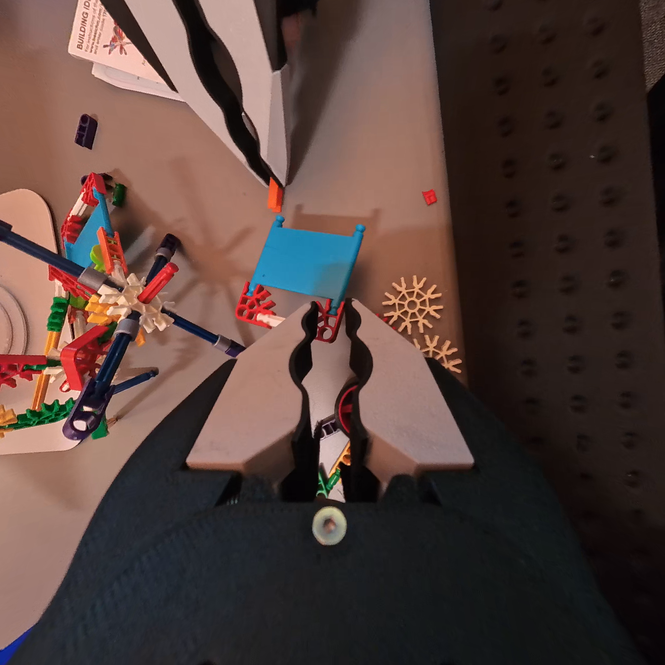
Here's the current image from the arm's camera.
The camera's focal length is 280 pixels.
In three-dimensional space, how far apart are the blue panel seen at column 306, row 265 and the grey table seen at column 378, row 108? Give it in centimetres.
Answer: 12.0 centimetres
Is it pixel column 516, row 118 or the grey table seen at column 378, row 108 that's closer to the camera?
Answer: pixel column 516, row 118
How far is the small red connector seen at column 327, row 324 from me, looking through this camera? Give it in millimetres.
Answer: 151 millimetres
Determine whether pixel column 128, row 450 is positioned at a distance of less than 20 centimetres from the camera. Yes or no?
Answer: no
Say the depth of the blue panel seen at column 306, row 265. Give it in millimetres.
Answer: 159 millimetres
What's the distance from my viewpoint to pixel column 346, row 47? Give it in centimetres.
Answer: 18.4 centimetres
